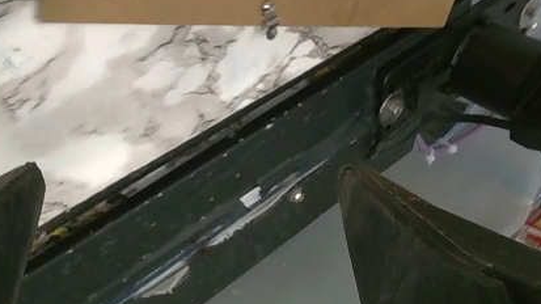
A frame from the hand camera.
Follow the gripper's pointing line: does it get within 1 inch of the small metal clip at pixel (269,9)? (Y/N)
N

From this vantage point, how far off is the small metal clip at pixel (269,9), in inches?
About 10.4 inches.

